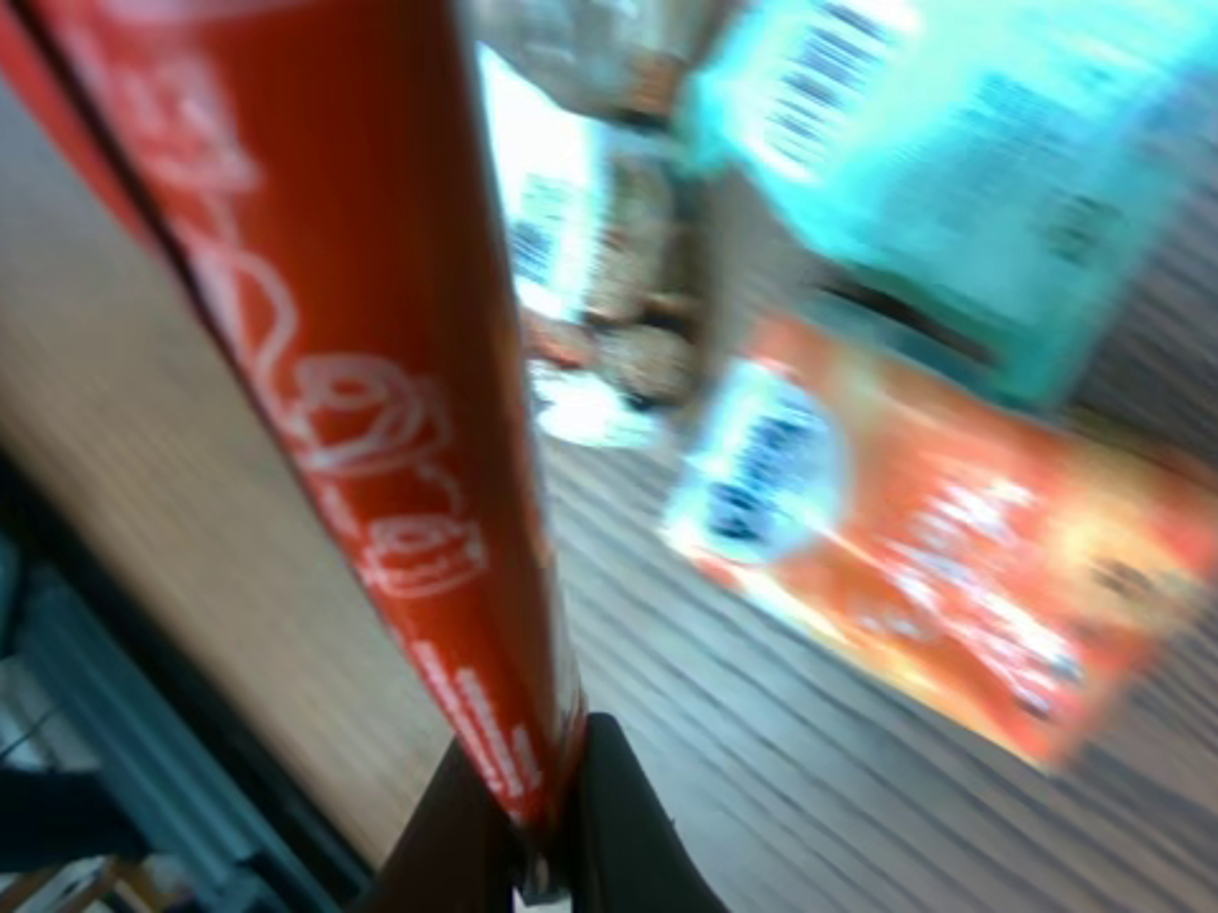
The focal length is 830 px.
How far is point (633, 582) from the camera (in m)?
0.193
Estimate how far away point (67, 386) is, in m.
0.294
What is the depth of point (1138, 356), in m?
0.134
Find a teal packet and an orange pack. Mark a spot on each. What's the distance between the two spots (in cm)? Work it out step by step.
Teal packet: pixel (970, 138), depth ≈ 12.3 cm
Orange pack: pixel (985, 549), depth ≈ 12.9 cm
Offset in the image plane ≈ 6.3 cm
Depth offset = 12.9 − 12.3 = 0.6 cm
Straight-line distance = √(offset in the image plane² + depth offset²) = √(6.3² + 0.6²) = 6.3 cm
